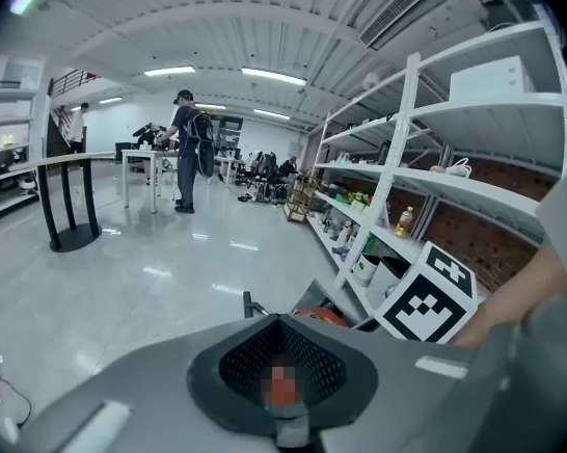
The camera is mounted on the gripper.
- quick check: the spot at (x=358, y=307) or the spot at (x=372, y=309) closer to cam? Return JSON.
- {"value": "spot at (x=372, y=309)"}
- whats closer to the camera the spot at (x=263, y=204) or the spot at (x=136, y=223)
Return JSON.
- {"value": "spot at (x=136, y=223)"}
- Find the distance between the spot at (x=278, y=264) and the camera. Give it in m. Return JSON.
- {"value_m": 1.38}
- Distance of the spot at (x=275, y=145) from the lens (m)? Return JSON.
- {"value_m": 5.84}
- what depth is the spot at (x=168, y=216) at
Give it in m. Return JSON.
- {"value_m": 1.67}
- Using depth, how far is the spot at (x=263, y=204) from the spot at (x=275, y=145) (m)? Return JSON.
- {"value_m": 3.73}
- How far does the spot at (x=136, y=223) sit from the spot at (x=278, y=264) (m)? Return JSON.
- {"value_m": 1.59}
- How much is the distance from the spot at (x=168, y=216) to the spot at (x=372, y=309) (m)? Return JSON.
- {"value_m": 2.24}
